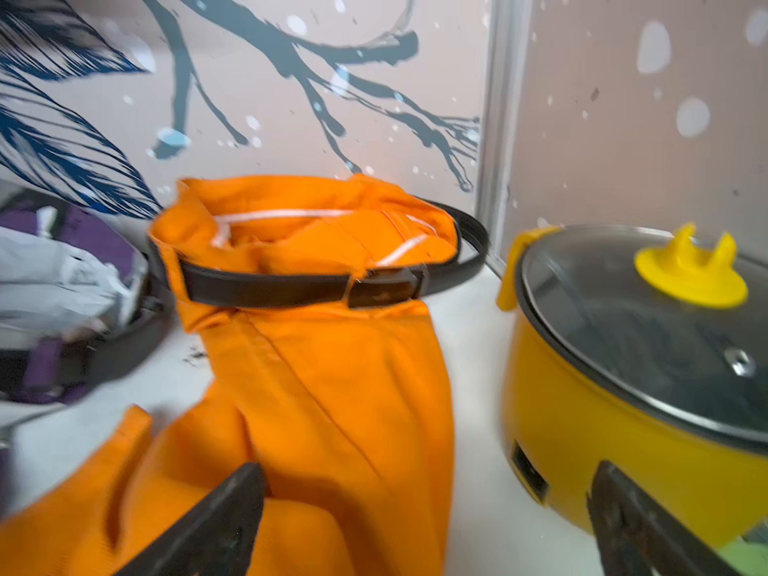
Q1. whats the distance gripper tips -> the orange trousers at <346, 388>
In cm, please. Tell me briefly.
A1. 14.0 centimeters.

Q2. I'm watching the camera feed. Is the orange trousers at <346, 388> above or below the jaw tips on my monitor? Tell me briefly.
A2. The orange trousers at <346, 388> appears above the jaw tips in the photo.

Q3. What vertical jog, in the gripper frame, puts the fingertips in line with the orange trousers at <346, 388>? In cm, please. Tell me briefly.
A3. Move the gripper 6.7 centimeters down.

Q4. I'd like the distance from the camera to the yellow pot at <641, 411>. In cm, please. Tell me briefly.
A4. Approximately 12.6 centimeters.

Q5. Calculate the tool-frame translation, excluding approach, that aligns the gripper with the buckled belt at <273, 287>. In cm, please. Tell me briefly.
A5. Shift 13.2 centimeters left and 3.5 centimeters down.

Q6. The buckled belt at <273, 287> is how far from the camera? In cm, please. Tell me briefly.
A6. About 27.9 centimeters.

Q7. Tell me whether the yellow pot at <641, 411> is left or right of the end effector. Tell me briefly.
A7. Right, as far as I can tell.

